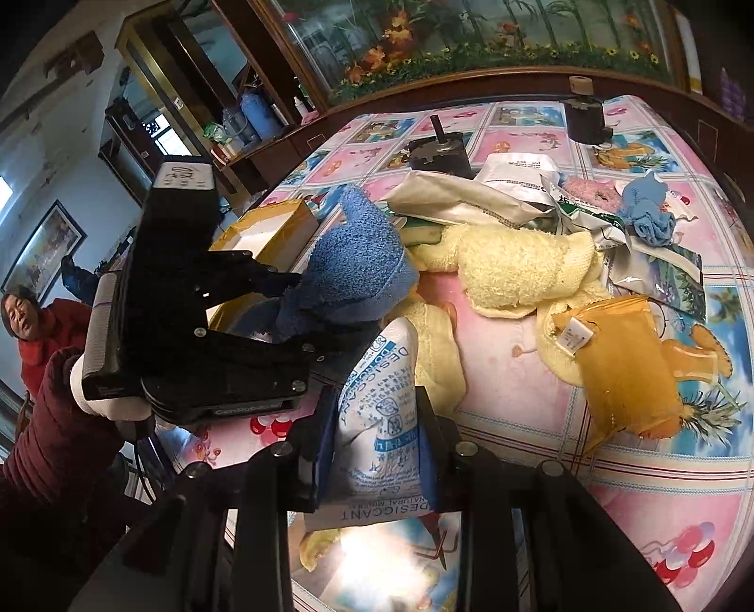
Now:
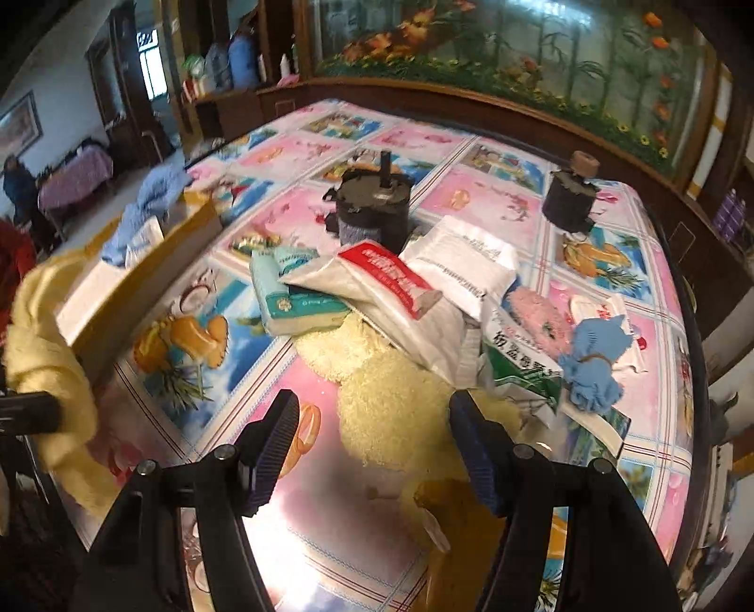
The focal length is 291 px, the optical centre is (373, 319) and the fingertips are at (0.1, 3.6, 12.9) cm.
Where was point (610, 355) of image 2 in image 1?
[654, 198]
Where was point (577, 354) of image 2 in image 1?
[629, 206]
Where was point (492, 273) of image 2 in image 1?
[542, 175]
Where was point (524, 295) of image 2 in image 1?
[572, 180]
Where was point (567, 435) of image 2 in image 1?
[649, 267]
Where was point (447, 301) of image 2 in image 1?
[518, 198]
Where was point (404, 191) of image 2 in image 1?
[458, 142]
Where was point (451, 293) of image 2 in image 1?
[518, 194]
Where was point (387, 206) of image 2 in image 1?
[450, 152]
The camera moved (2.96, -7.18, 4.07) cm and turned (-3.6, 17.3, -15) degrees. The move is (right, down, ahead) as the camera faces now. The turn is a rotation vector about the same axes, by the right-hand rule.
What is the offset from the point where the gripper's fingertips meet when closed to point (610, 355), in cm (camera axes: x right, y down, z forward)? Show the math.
Same point in image 1: (654, 198)
Lens distortion: too large to triangulate
Estimated depth ~ 14.2 cm
Right of the camera ~ 15.5 cm
Down from the camera ~ 2.4 cm
Offset = (right, down, depth) - fingertips = (15.5, 2.4, 14.2) - (0.1, 3.6, 12.9) = (15.4, -1.2, 1.3) cm
Between the fingers? no
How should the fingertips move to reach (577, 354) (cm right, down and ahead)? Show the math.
Same point in image 1: (629, 206)
Lens distortion: too large to triangulate
Estimated depth ~ 15.1 cm
Right of the camera ~ 13.0 cm
Down from the camera ~ 2.3 cm
Offset = (right, down, depth) - fingertips = (13.0, 2.3, 15.1) - (0.1, 3.6, 12.9) = (12.9, -1.3, 2.2) cm
Between the fingers? no
